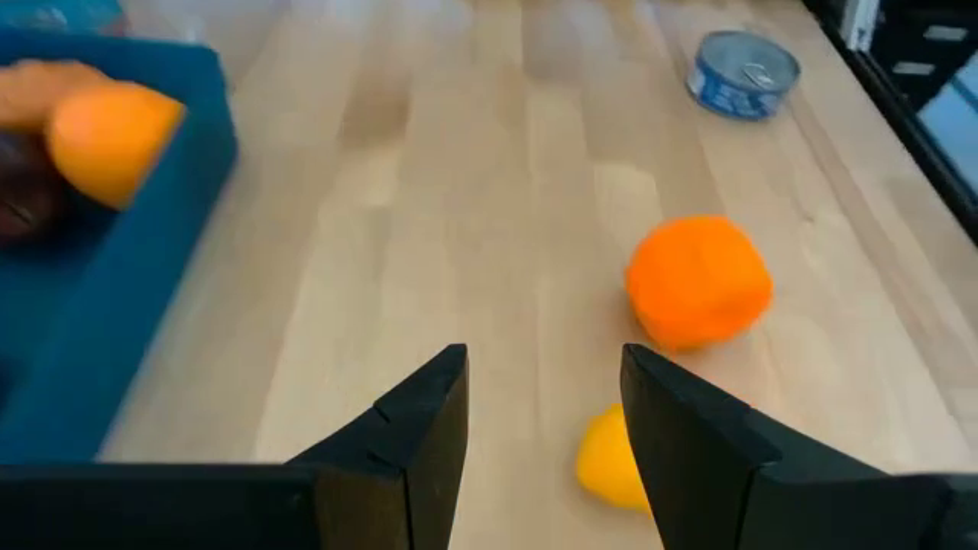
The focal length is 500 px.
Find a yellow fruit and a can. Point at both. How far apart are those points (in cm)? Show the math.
Yellow fruit: at (608, 478), depth ≈ 22.0 cm
Can: at (744, 74), depth ≈ 41.3 cm
Gap across the image ≈ 30.8 cm
Depth gap = 41.3 − 22.0 = 19.3 cm
Total distance = √(gap across the image² + depth gap²) = √(30.8² + 19.3²) = 36.3 cm
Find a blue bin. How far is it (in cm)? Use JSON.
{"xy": [89, 283], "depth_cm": 20.6}
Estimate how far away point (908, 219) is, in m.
0.38
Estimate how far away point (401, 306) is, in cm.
28.8
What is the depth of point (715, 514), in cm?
6.7
